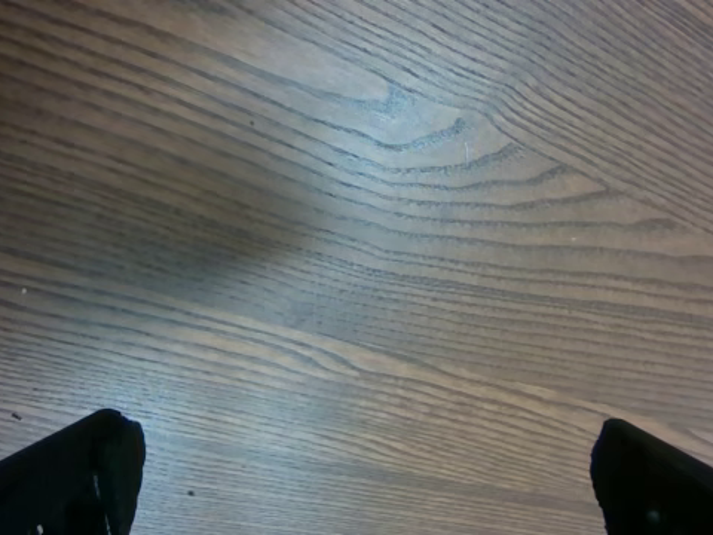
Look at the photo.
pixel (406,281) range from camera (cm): 24
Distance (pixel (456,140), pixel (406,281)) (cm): 7
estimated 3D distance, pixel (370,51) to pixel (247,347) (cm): 15
